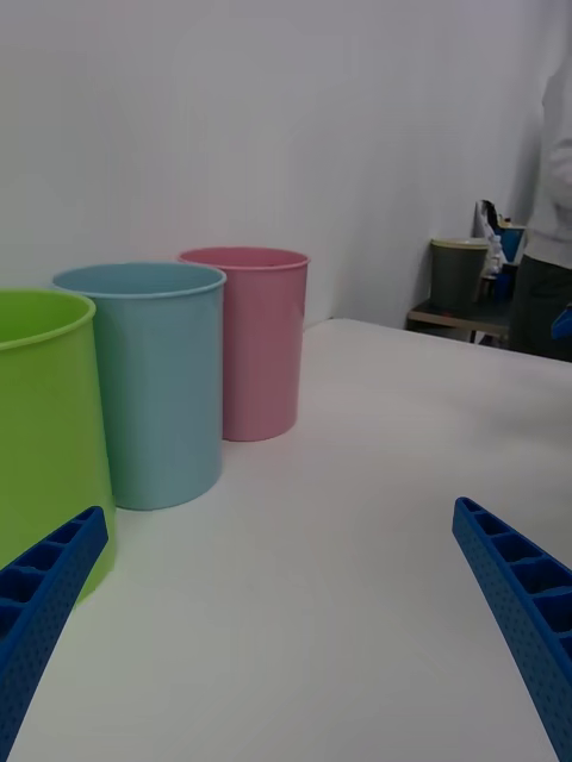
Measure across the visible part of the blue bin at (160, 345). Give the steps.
Real size ~ 26.7 cm
Edge pixels: (139, 262), (139, 508)
Apparent size = 508 - 262 = 246 px
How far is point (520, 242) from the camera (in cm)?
245.0
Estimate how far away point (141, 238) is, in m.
0.599
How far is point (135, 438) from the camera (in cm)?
43.8
